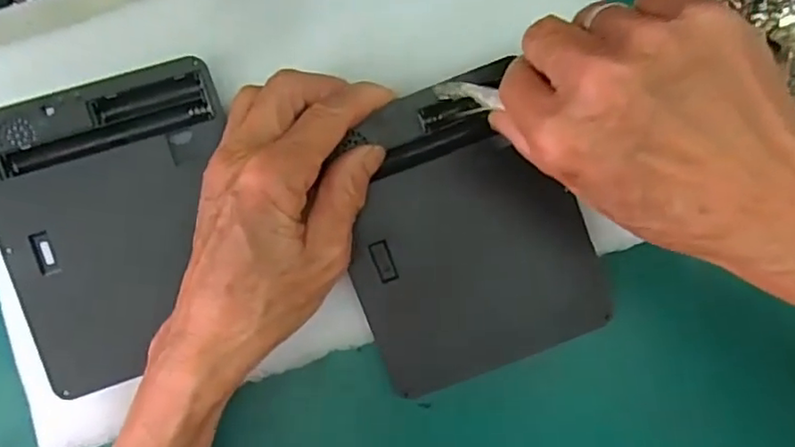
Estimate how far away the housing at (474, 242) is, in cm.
29.0
